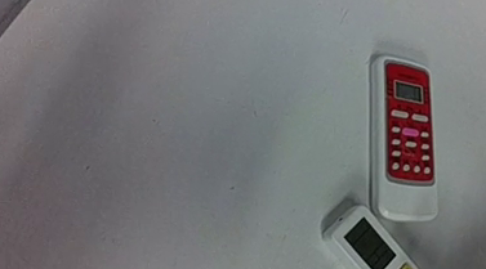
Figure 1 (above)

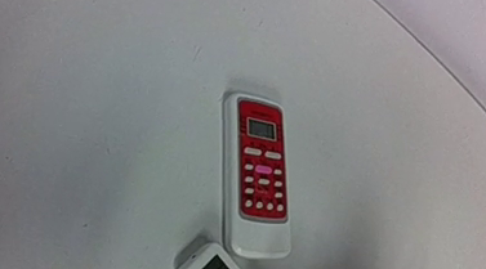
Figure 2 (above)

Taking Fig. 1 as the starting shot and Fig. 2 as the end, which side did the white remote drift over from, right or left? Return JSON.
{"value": "right"}
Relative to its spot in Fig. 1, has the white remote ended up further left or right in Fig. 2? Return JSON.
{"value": "left"}
